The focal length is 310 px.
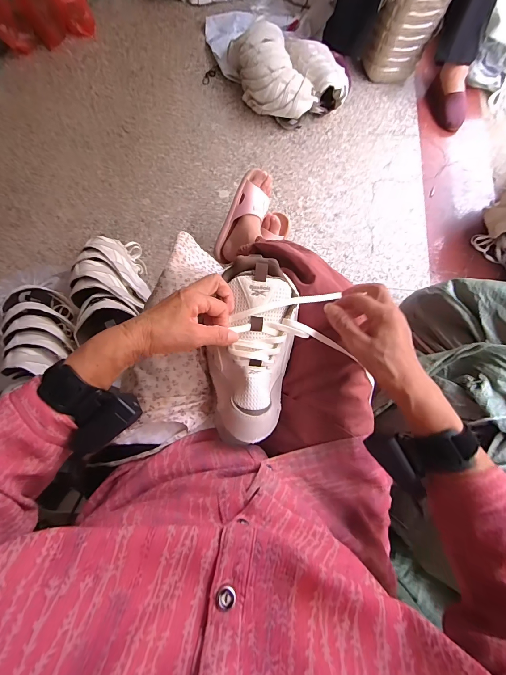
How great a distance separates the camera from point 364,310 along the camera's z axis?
361 mm

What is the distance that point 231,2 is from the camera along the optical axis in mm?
1182

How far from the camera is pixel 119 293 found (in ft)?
2.494

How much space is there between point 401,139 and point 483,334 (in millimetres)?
810

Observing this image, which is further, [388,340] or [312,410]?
[312,410]

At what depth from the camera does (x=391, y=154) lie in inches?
40.87

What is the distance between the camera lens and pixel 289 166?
3.301 feet

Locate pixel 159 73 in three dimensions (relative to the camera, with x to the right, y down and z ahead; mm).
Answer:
(-360, -1001, 1091)

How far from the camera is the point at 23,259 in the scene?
2.965 ft

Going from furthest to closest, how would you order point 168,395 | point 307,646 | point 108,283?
point 108,283, point 168,395, point 307,646

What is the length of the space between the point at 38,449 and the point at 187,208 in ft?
2.842

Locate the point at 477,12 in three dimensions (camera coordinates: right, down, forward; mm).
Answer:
(657, -965, 916)

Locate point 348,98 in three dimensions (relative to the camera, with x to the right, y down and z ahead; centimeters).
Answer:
(33.9, -86.9, 109.8)

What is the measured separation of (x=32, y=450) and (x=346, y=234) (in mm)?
938

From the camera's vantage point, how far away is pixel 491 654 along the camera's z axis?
0.244 metres

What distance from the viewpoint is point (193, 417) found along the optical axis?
40.9cm

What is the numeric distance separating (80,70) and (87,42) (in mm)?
168

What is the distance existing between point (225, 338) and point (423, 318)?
54.8 centimetres

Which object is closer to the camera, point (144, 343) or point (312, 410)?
point (144, 343)

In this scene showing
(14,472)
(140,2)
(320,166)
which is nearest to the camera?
(14,472)

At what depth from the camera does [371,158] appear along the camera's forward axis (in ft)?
3.380

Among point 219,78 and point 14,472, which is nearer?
point 14,472

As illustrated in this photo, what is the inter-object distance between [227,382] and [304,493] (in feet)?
0.513
